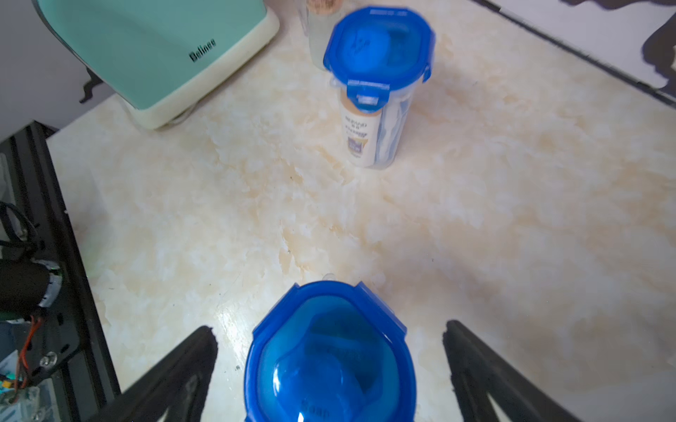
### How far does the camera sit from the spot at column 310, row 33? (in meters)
Close to 0.347 m.

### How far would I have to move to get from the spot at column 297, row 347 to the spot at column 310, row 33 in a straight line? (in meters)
approx 0.376 m

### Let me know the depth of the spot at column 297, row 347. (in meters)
0.122 m, roughly.

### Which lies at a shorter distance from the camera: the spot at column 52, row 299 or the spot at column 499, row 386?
The spot at column 499, row 386 is in front.

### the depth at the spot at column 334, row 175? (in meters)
I'd say 0.318 m.

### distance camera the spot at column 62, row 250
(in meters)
0.325 m or so.

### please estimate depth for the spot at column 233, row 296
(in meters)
About 0.281 m.

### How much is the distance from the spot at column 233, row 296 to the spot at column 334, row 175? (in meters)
Around 0.187 m, point to point.

